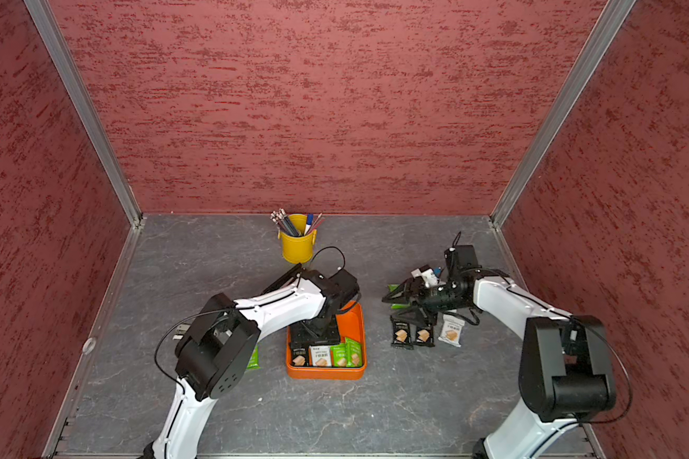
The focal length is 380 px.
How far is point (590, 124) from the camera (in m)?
0.892
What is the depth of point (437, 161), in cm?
111.0
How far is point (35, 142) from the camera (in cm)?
80.2
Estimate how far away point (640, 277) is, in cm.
75.3
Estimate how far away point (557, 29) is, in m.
0.838
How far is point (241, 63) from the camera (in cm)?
88.2
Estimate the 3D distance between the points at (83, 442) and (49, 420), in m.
0.124
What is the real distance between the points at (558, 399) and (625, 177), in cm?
57.8
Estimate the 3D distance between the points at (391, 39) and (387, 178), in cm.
40.5
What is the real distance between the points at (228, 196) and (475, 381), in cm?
86.9
